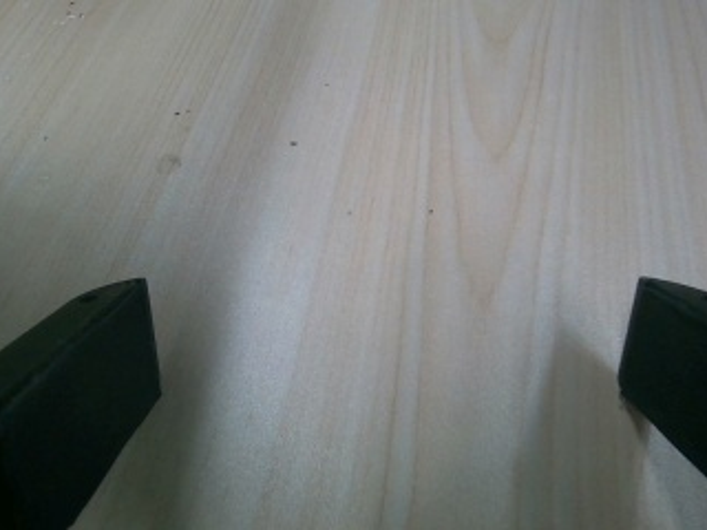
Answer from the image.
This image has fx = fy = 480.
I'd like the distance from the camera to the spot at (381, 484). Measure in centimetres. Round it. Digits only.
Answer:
9
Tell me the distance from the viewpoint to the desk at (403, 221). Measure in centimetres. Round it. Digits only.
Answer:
12
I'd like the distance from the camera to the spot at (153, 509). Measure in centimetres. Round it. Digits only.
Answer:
8
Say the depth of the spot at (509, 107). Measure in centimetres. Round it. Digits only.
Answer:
13
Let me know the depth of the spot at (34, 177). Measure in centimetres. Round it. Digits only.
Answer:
12
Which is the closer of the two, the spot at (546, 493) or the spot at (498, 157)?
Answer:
spot at (546, 493)
